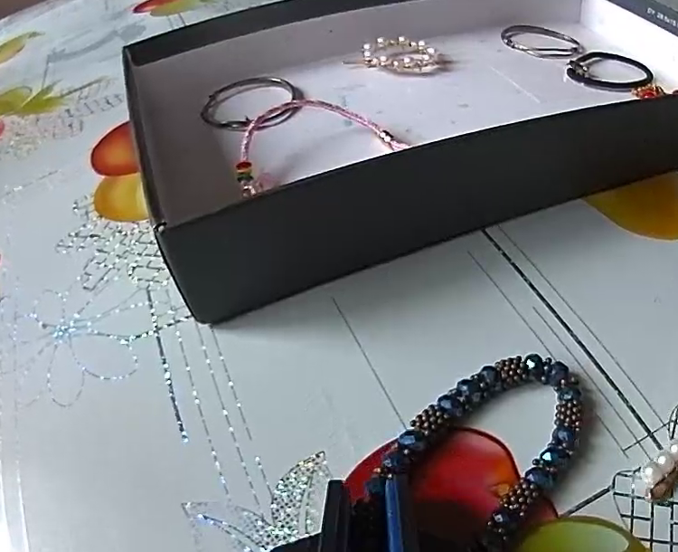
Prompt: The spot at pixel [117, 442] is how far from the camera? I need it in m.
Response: 0.142

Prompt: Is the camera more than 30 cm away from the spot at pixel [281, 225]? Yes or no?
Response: No.

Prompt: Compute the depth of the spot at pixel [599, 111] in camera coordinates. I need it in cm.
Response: 16.7

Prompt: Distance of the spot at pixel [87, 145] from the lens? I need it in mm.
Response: 266

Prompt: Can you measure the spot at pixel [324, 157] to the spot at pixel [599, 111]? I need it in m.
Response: 0.107

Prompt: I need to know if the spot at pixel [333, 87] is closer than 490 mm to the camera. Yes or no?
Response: Yes.

